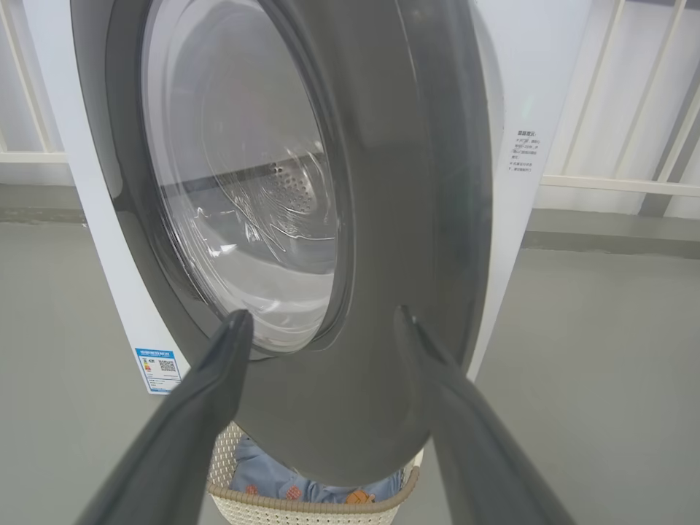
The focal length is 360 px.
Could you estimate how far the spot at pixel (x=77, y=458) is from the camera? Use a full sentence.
The scene depth at the spot at pixel (x=77, y=458) is 54.1 centimeters.
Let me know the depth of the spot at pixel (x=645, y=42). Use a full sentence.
From the lens, the spot at pixel (x=645, y=42) is about 108.9 centimeters away.
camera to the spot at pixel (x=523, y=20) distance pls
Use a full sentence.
The range from the camera to the spot at pixel (x=523, y=20) is 35.9 centimeters.
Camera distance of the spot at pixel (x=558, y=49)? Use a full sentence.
The image puts the spot at pixel (x=558, y=49) at a depth of 37.1 centimeters.
